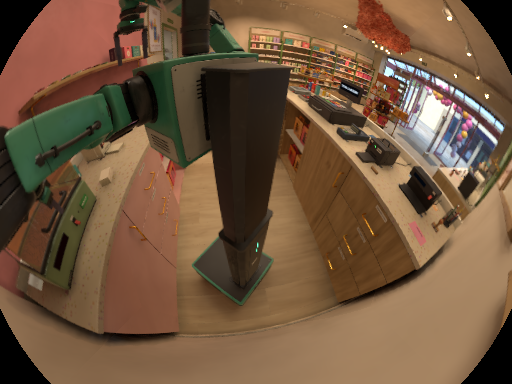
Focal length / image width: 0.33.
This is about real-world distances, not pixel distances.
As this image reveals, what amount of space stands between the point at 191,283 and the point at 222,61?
4.591 feet

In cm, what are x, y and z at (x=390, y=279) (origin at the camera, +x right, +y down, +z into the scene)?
(66.9, 43.5, 57.4)

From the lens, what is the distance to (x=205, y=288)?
1134 millimetres

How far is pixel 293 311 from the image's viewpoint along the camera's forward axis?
1048mm

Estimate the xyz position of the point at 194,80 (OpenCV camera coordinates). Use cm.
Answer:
(-10.3, -18.7, 22.8)

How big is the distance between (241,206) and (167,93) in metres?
0.27

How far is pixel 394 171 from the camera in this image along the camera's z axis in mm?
841

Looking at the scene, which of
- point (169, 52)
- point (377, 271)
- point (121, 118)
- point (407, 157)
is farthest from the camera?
point (169, 52)

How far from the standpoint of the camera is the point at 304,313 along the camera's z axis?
103.4cm

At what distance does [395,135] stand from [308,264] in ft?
17.76

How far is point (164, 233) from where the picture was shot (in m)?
1.03

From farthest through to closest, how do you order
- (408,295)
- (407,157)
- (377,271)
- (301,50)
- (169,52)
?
(301,50)
(169,52)
(407,157)
(377,271)
(408,295)

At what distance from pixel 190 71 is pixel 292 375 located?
0.50 m

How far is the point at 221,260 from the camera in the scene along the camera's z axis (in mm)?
1080

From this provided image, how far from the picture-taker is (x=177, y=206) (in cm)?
143.1

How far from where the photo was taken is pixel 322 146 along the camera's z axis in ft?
3.81

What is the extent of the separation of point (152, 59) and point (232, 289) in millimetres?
3208

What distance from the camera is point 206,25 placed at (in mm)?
208

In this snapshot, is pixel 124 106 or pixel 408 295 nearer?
pixel 124 106

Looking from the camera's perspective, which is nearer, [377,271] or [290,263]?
[377,271]

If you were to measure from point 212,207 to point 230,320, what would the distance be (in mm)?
1080

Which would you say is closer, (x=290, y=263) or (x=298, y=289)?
(x=298, y=289)

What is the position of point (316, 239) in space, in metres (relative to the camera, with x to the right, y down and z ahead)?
(0.527, 0.414, 1.373)
